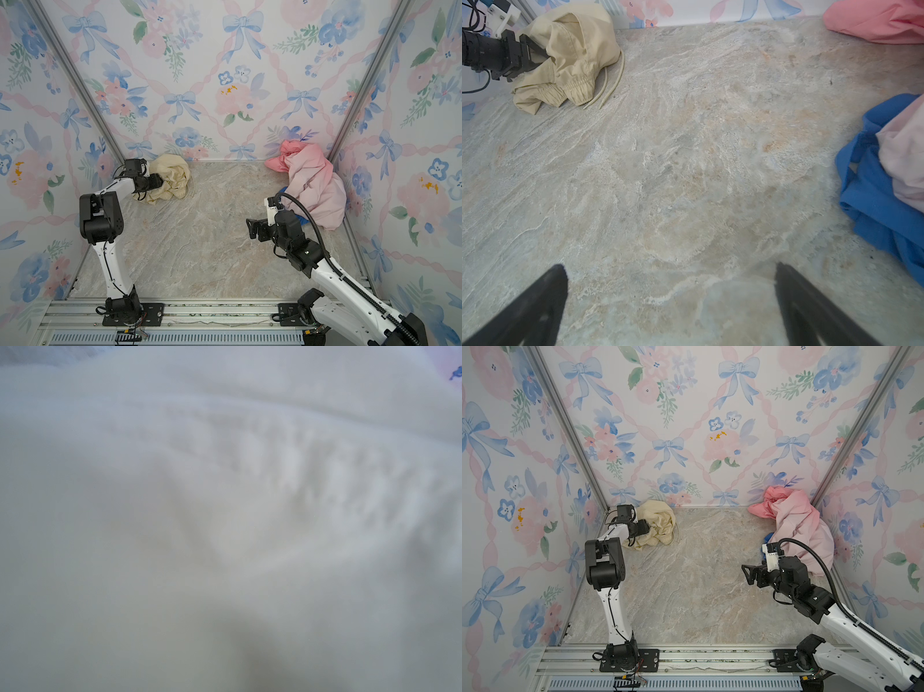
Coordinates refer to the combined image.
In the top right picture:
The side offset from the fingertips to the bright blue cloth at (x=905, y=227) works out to 21.1 cm right.
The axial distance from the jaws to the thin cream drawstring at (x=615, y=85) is 42.8 cm.
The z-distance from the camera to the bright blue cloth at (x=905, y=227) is 19.9 cm.
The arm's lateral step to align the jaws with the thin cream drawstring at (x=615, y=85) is 12.1 cm left.
